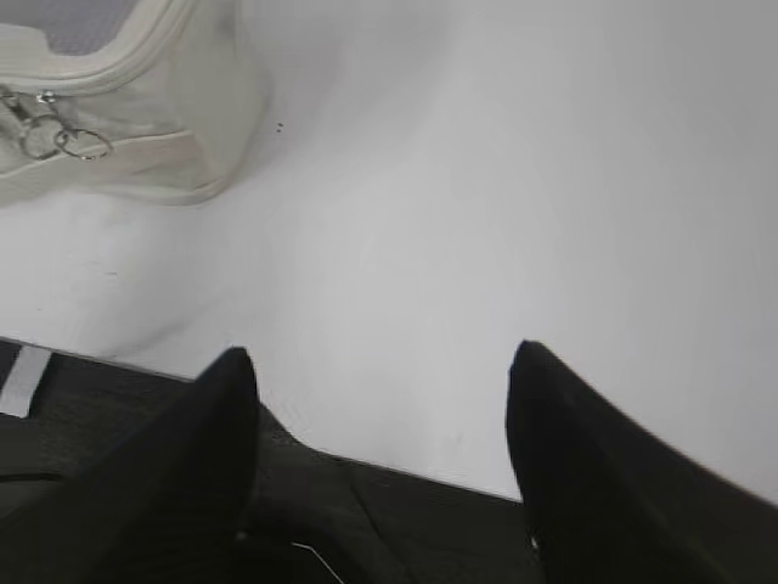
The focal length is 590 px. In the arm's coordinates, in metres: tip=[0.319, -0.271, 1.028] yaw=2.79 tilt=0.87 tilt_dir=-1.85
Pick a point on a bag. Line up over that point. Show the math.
Bag: at (134, 97)
Spot straight below the gripper: (423, 535)
Gap right in the image ≈ -0.143 m
Gap up in the image ≈ 0.197 m
Image right, in the arm's axes = (cos(yaw), sin(yaw)) = (cos(2.79), sin(2.79)) = (-0.939, 0.344)
Image up, in the arm's axes = (-sin(yaw), cos(yaw)) = (-0.344, -0.939)
Move = gap right · image right + gap up · image up = -0.143 · (-0.939, 0.344) + 0.197 · (-0.344, -0.939) = (0.067, -0.234) m
Goal = tip + move = (0.319, -0.271) + (0.067, -0.234) = (0.386, -0.505) m
Distance to move = √(0.067² + (-0.234)²) = 0.243 m
Lined up already (within 0.02 m)? 0.243 ≥ 0.02, so no
